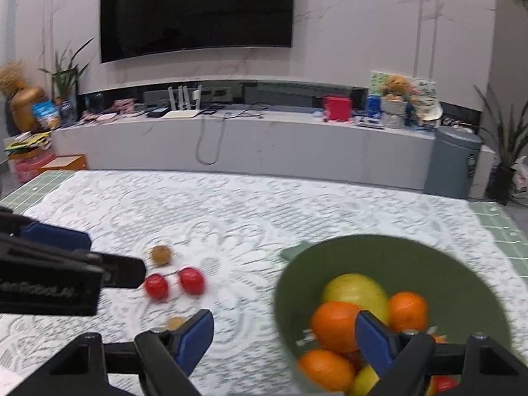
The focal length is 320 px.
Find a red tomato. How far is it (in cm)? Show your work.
Pixel: (192, 281)
Edge pixels: (191, 267), (191, 294)
Size in pixels = 294 − 267 = 27 px
Physical size ≈ 2.9 cm
Distance = focal length × physical size ÷ size in pixels = 320 × 2.9 ÷ 27 = 34.4 cm
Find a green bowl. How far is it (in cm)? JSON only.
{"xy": [464, 306], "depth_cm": 26.3}
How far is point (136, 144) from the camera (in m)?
1.653
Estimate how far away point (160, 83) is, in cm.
169.2
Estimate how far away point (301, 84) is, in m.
1.687
